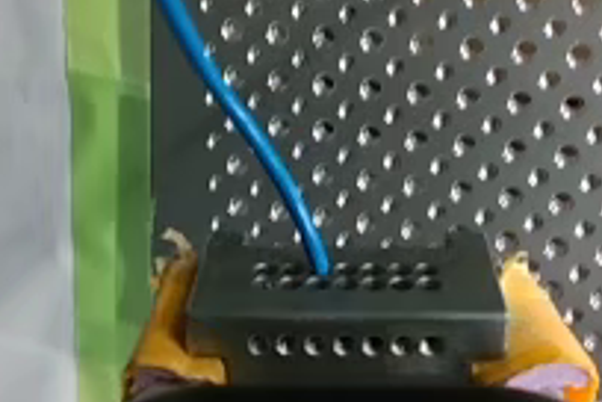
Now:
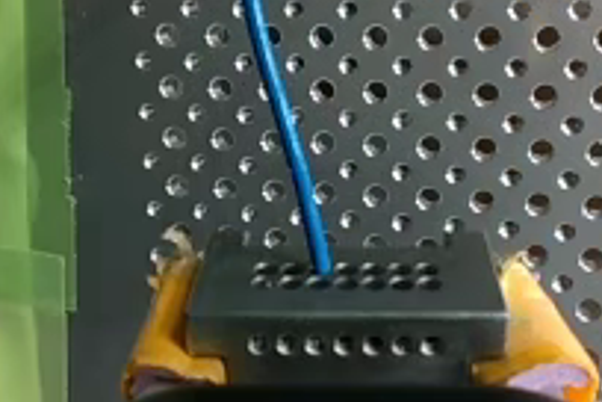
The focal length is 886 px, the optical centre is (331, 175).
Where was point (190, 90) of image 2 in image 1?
[257, 211]
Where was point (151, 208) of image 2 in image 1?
hidden
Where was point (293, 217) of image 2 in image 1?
hidden
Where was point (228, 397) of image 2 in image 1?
on the gripper
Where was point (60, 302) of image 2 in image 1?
hidden
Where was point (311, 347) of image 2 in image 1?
moved
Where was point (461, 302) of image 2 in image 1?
on the gripper
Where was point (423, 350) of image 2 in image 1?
moved
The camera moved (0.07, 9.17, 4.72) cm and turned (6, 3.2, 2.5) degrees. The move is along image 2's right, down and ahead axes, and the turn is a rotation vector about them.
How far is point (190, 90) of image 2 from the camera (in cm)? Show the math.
In image 1: (257, 211)
Lens distortion: small
Corrected for the turn = (257, 211) rotated by (-6, -3.2, -2.5) degrees = (210, 310)
Parallax in y = 310 - 90 = 220 px
Pixels from centre = 310 - 175 = 135 px
Depth = (focal length × move down - pixels from centre × move ahead) / parallax = (886 × 9.17 - 135 × 4.72) / 220 = (8124.62 - 637.2) / 220 = 7487.42 / 220 = 34.0 cm
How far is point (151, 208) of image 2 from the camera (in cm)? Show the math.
In image 1: hidden, so can't triangulate
Estimated depth ≈ 36.0 cm
